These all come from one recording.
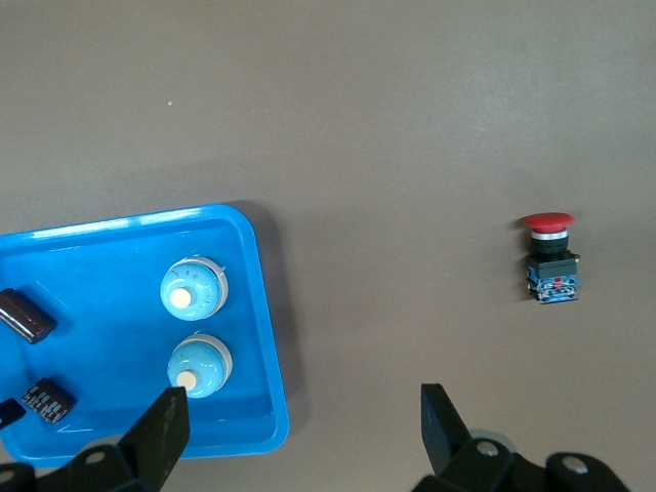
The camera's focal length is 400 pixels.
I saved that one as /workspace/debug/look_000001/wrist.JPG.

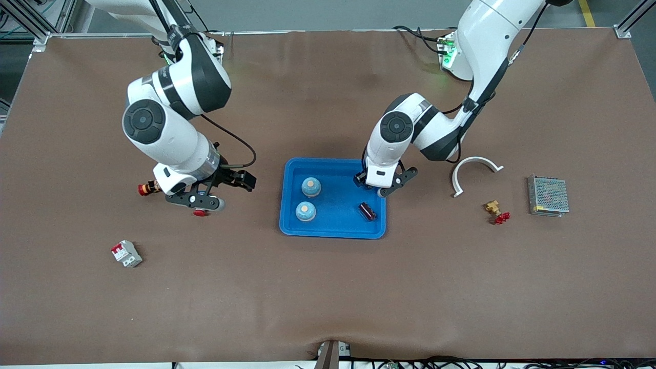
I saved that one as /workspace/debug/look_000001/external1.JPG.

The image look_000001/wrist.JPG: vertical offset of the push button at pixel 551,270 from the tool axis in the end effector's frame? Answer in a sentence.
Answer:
The push button at pixel 551,270 is 1.8 cm up.
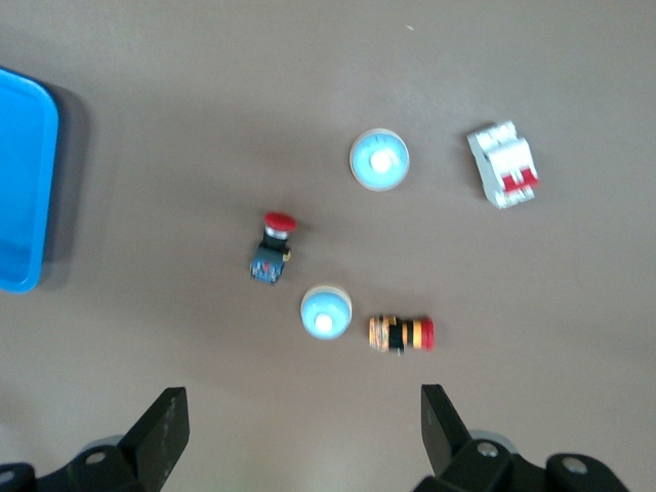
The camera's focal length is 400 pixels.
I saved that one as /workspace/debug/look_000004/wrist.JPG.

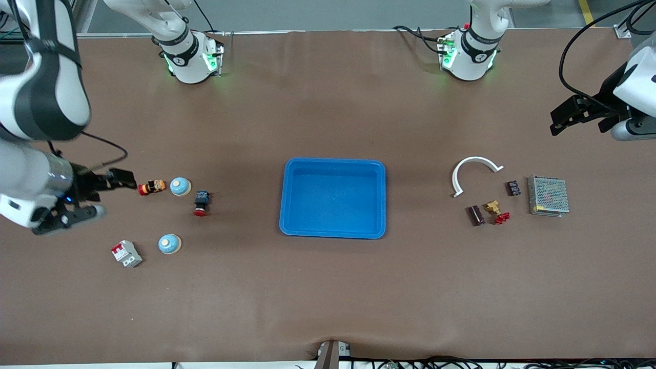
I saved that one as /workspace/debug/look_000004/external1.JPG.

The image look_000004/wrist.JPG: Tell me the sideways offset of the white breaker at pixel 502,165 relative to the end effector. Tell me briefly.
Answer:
Close to 17.6 cm right.
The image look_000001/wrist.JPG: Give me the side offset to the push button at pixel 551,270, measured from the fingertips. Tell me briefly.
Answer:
Something like 20.9 cm right.
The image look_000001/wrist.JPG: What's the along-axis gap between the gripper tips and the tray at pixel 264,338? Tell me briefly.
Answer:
About 21.9 cm along the axis.
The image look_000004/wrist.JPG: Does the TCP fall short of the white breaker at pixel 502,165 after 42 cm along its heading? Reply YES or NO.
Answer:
NO
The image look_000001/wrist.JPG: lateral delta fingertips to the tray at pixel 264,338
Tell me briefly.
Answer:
Around 5.1 cm left.
